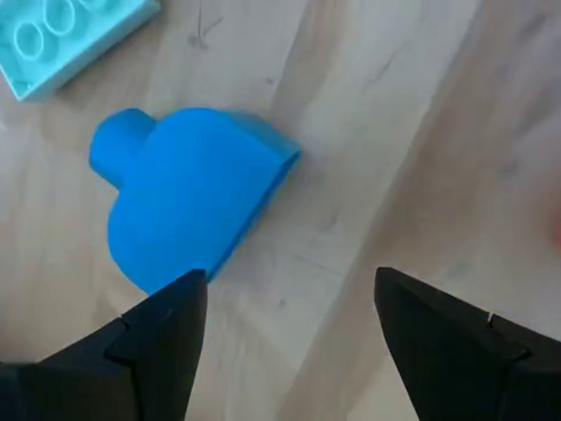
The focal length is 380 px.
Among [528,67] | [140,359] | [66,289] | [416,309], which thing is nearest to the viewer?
[140,359]

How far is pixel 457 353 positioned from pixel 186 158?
0.292 ft

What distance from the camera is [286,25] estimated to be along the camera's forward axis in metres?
0.13

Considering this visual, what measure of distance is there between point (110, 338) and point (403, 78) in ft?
0.38

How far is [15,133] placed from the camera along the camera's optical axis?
0.565 ft

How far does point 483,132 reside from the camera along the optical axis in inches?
5.04

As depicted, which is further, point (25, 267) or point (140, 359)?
point (25, 267)

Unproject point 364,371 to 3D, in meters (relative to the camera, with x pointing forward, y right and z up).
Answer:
(0.165, 0.036, -0.070)

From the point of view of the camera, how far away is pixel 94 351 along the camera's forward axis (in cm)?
5.9

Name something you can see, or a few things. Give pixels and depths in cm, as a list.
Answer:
- peg (186, 186): 12.0 cm
- cyan brick (63, 42): 14.0 cm

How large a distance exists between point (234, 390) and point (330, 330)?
0.06 meters

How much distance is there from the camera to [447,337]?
7.5 cm

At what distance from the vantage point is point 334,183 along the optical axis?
14.4 cm

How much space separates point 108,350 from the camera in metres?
0.06

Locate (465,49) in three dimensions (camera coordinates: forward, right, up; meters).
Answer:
(0.122, 0.058, 0.050)

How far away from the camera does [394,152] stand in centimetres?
13.6

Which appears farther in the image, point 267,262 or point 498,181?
point 267,262
